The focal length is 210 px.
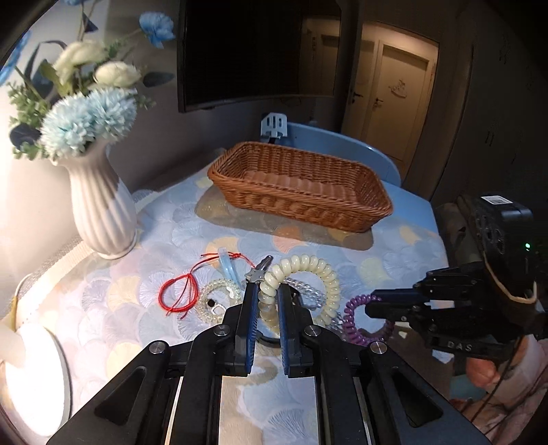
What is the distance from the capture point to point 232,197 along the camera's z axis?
1.067 ft

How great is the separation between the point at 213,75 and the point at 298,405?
458 mm

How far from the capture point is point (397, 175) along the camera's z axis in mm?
488

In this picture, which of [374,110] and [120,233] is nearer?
[120,233]

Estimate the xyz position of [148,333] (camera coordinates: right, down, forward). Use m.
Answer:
(-0.130, 0.107, 0.181)

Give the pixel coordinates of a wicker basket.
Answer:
[377, 200]

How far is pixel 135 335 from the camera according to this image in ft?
0.576

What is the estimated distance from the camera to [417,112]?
2381 mm

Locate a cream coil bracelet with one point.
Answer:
(310, 267)

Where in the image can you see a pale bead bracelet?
(219, 298)

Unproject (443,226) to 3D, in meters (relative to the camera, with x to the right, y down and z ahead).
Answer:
(1.101, -0.052, 1.008)

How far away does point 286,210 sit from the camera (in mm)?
329

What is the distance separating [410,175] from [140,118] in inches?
109.73

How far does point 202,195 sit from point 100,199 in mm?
198

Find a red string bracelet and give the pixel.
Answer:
(180, 294)

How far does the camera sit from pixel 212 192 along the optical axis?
376 millimetres

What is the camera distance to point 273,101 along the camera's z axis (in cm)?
62.9

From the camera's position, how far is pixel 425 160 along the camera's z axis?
1.769 meters

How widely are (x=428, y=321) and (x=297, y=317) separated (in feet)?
0.363

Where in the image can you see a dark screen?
[253, 51]

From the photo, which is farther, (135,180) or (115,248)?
(135,180)
